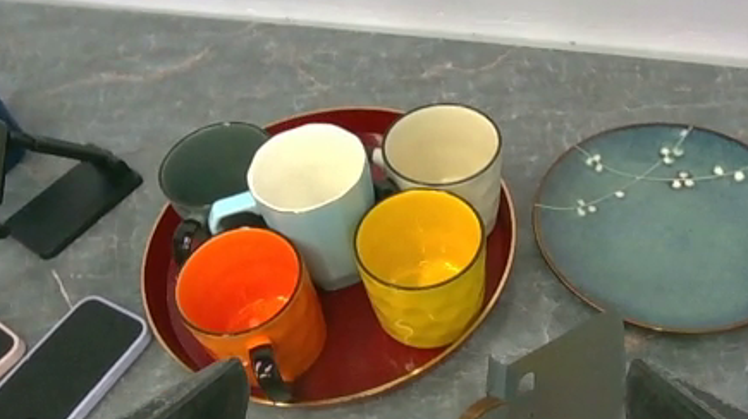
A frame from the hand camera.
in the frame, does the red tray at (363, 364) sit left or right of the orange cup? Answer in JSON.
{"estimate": "right"}
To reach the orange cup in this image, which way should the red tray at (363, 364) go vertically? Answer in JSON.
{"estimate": "up"}
